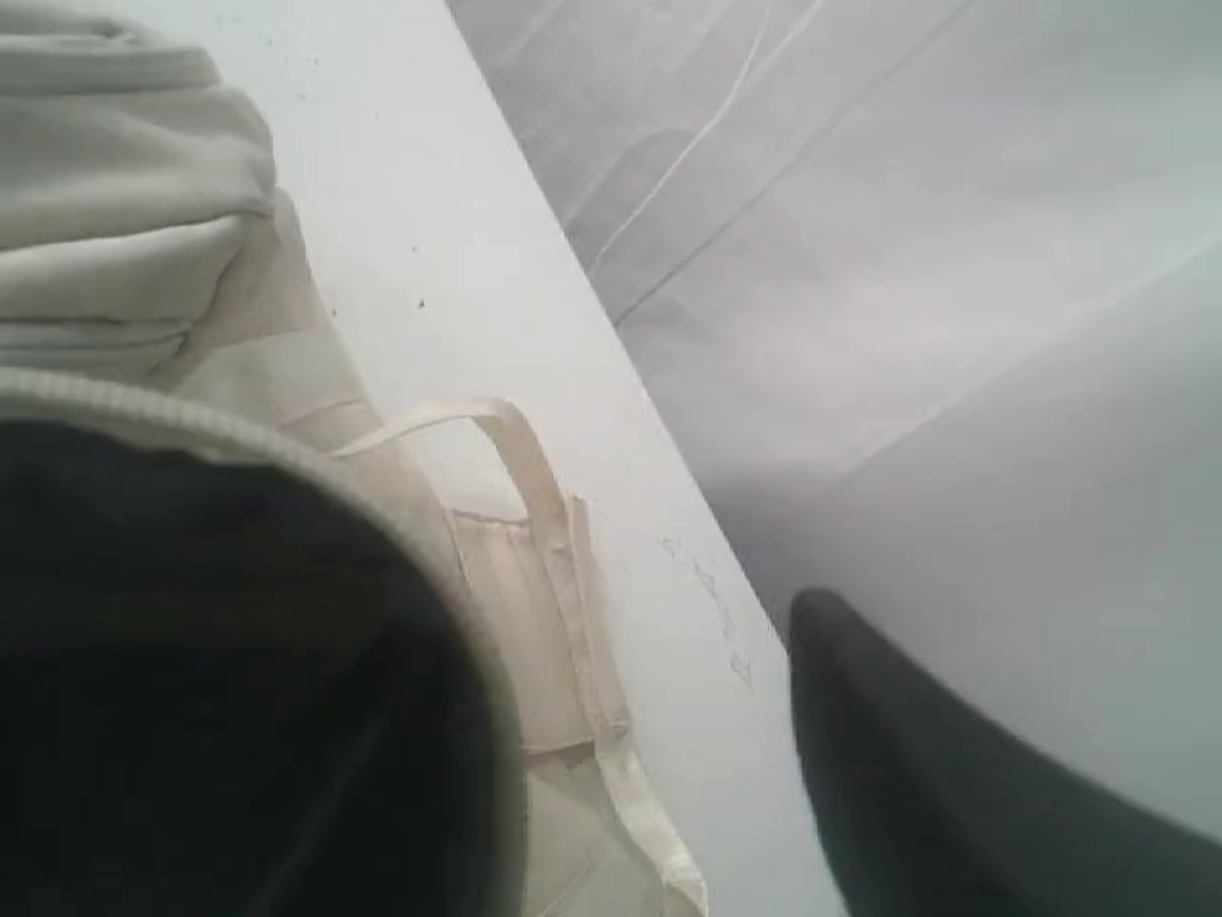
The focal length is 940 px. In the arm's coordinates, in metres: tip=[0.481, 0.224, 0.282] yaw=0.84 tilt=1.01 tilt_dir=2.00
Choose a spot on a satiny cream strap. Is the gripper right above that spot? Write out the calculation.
Satiny cream strap: at (552, 535)
Going straight down, the gripper lands at: (158, 859)
Offset right in the image ≈ 0.139 m
Offset up in the image ≈ 0.145 m
Image right, in the arm's axes = (cos(yaw), sin(yaw)) = (cos(0.84), sin(0.84)) = (0.667, 0.745)
Image up, in the arm's axes = (-sin(yaw), cos(yaw)) = (-0.745, 0.667)
Move = offset right · image right + offset up · image up = 0.139 · (0.667, 0.745) + 0.145 · (-0.745, 0.667) = (-0.015, 0.200) m
Goal = tip + move = (0.481, 0.224) + (-0.015, 0.200) = (0.466, 0.424) m
Length of the move = √((-0.015)² + 0.200²) = 0.201 m
Lined up (within 0.02 m)? 0.201 ≥ 0.02, so no
